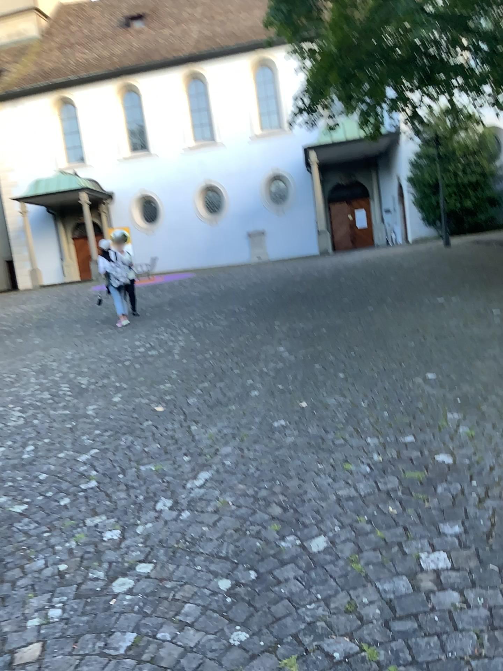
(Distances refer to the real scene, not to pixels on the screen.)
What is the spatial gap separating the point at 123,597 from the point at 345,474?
124cm

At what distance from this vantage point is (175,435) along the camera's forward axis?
387 cm

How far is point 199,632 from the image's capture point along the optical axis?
6.33 feet

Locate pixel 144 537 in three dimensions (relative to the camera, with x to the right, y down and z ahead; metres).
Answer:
(-0.49, 0.97, 2.60)

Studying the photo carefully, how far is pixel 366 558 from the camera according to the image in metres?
2.16

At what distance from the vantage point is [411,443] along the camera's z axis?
309cm

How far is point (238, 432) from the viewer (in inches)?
147

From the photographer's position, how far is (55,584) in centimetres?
235

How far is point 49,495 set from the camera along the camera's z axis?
10.6 feet

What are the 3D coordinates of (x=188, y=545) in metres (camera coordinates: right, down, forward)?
(-0.27, 0.96, 2.47)

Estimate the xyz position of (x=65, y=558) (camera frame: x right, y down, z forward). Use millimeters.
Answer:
(-838, 1043, 2531)

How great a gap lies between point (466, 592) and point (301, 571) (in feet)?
1.97

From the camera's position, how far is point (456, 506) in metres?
2.41

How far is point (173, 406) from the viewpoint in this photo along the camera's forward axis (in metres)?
4.51

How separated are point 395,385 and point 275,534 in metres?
1.99

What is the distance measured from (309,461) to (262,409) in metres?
1.04

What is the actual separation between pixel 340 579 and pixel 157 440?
2002 mm
